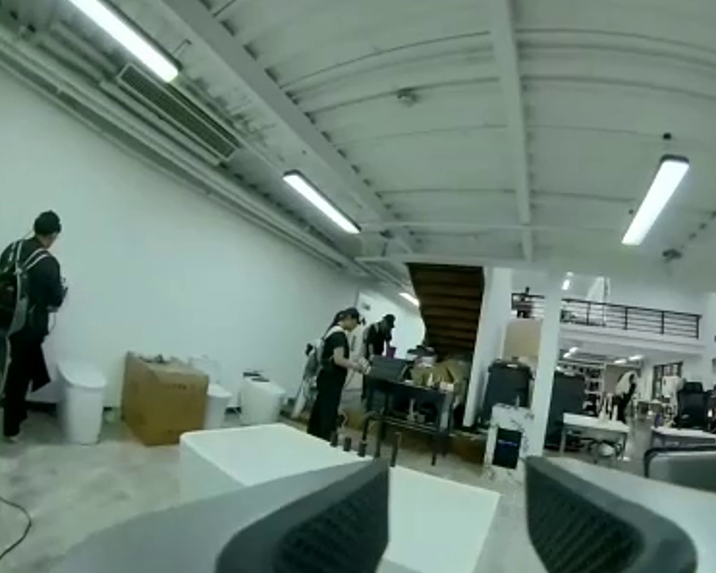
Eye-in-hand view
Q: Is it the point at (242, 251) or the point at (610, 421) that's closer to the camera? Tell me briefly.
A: The point at (610, 421), I think.
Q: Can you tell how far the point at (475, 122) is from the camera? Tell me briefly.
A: Depth: 1.9 meters.
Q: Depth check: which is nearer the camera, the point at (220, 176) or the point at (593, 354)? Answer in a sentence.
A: The point at (220, 176) is nearer.
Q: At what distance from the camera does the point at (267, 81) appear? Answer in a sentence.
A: It's about 2.0 meters away.
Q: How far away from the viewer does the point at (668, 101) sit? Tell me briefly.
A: 0.9 meters.
